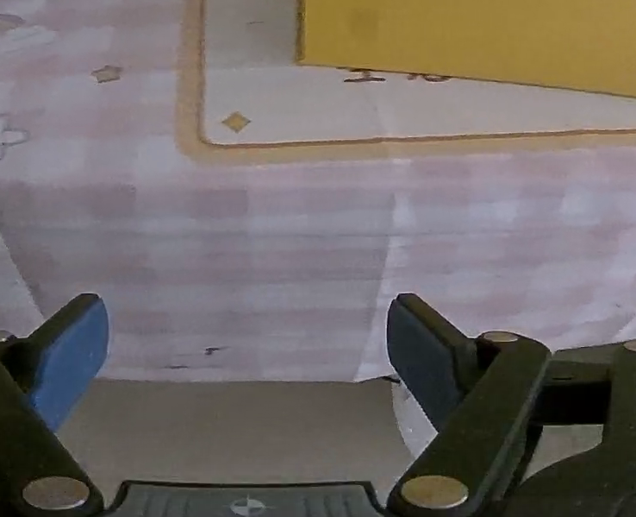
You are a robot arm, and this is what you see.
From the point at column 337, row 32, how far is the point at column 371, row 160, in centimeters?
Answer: 7.9 centimetres
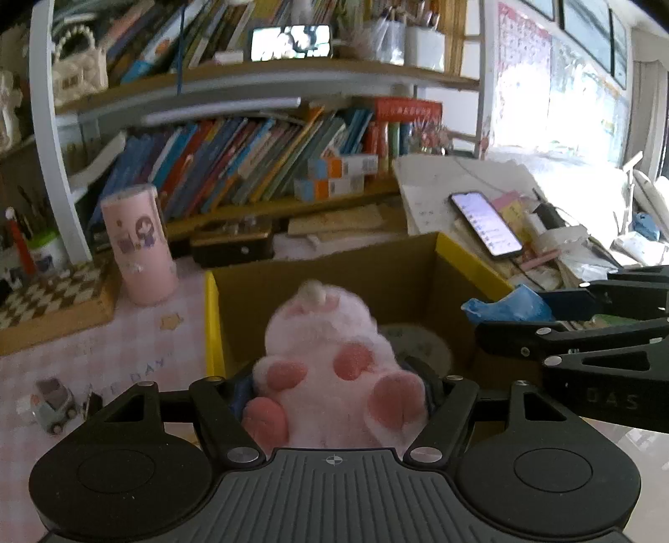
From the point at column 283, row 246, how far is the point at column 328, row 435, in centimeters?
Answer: 46.6 centimetres
